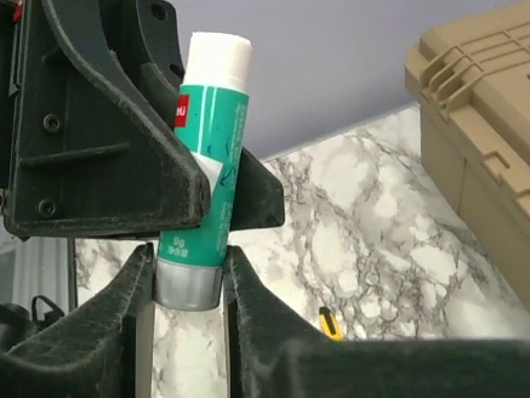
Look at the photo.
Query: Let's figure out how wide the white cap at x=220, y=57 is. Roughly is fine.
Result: Just about 17 millimeters.
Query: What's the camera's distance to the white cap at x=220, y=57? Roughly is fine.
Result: I'd say 124 millimeters.
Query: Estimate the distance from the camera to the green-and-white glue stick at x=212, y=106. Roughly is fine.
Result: It's about 123 millimeters away.
